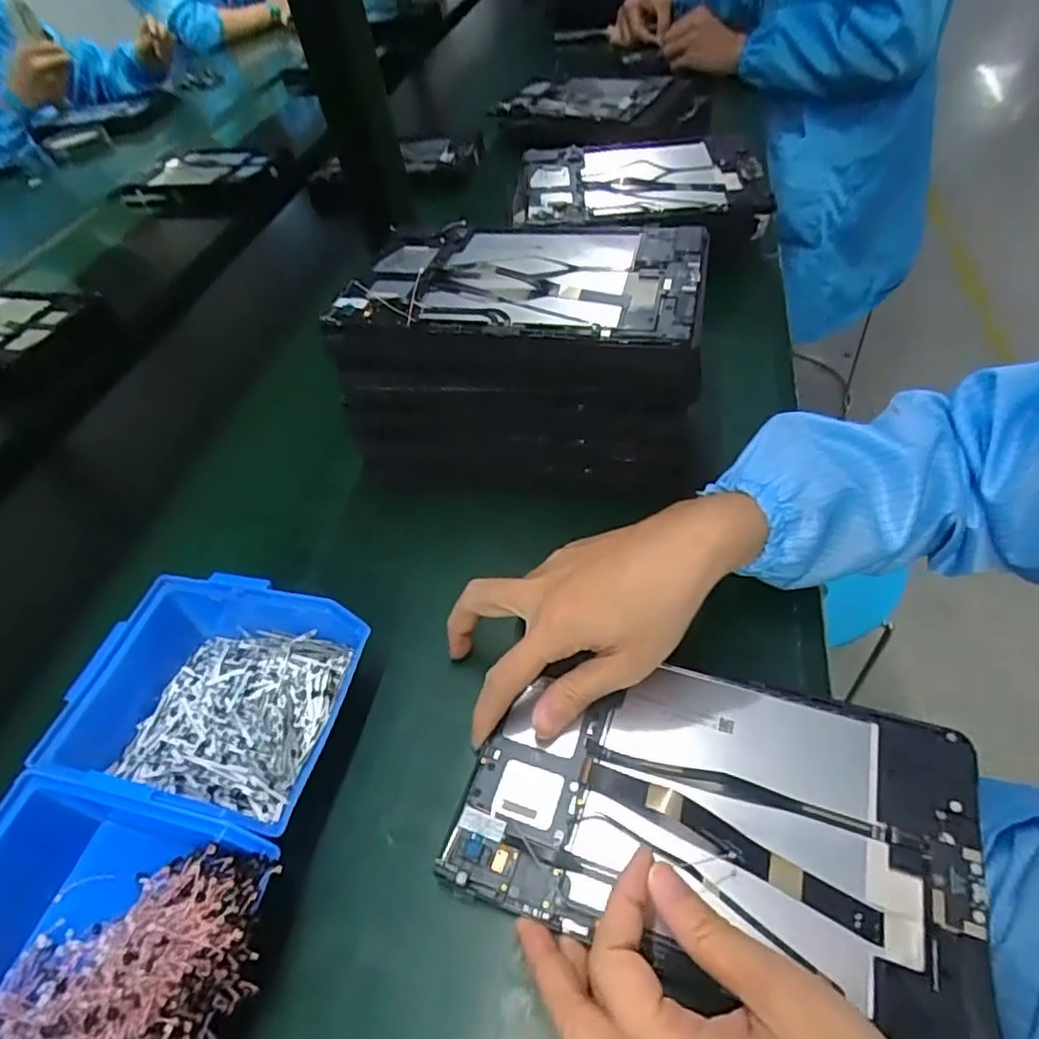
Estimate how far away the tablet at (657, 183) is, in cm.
66.9
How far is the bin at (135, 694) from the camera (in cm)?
36.6
